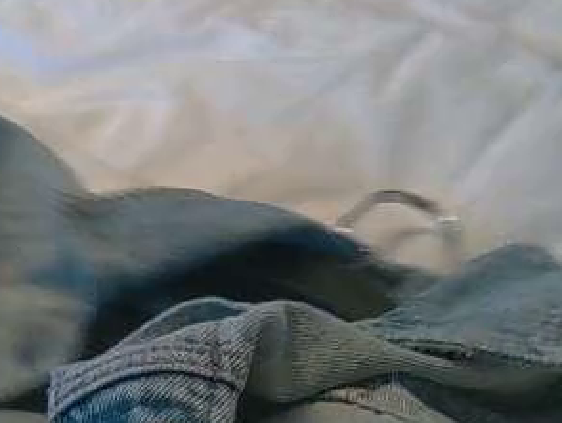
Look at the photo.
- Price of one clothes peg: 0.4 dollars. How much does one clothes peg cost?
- One clothes peg costs 0.4 dollars.
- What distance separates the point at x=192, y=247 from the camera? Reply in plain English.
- Somewhere near 31.9 centimeters.
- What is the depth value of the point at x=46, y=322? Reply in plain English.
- Depth: 29.3 centimeters.
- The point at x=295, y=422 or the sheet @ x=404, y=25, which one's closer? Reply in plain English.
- Pretty sure it's the point at x=295, y=422.
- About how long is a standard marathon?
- About 42 kilometres
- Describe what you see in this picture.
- Crumpled denim and dark fabric lie in front of a pale, wrinkled cloth, with a curved, shiny ring-like object resting between them.
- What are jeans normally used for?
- They are worn as trousers to cover the legs.
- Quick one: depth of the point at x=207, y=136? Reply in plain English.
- 51.0 centimeters or so.
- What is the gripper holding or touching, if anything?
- No clear grip on anything visible
